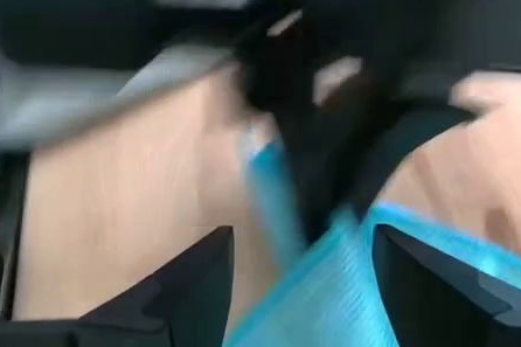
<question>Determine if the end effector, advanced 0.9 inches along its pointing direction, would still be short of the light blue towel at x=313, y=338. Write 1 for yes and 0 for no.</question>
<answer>1</answer>
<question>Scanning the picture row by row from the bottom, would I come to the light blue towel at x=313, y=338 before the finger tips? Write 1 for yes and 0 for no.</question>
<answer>1</answer>
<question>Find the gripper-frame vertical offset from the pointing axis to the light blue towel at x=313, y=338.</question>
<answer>down: 2.9 inches</answer>
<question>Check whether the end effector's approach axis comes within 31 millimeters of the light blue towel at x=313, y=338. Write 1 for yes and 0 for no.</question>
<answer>0</answer>
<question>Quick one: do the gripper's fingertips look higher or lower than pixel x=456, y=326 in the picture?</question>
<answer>higher</answer>
